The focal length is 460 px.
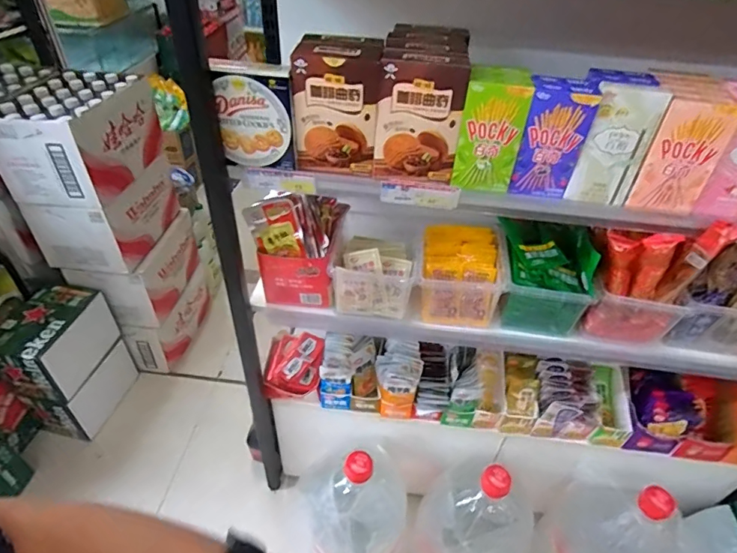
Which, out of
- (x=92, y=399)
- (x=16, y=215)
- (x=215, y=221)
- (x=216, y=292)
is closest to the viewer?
(x=215, y=221)

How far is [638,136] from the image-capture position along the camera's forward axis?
0.594 metres

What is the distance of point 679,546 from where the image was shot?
933 mm

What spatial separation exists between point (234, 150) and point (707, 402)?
1.140 metres

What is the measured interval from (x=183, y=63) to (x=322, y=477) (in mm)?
845

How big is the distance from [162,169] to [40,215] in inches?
14.91

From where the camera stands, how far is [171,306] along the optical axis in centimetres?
155.8

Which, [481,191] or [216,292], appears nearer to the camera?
[481,191]

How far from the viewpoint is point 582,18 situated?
0.847 meters

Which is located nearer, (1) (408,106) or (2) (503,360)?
(1) (408,106)

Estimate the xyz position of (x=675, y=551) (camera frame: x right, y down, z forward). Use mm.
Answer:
(627, 560, 933)

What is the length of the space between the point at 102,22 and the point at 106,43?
12.6cm

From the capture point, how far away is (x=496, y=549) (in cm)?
96.9

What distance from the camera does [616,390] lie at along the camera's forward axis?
105.8cm

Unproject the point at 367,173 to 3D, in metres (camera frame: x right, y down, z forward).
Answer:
(-0.002, -0.153, 0.679)

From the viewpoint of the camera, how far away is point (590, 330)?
84.4cm

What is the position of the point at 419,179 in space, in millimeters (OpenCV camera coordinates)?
(75, -141, 666)

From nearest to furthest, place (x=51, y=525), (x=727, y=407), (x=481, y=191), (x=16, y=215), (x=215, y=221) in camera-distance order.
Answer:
(x=51, y=525)
(x=481, y=191)
(x=215, y=221)
(x=727, y=407)
(x=16, y=215)

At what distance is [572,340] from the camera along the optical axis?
87.4 cm

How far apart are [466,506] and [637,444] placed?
1.325 ft

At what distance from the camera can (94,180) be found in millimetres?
1150

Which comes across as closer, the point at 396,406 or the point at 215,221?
the point at 215,221

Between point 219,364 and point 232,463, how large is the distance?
414mm
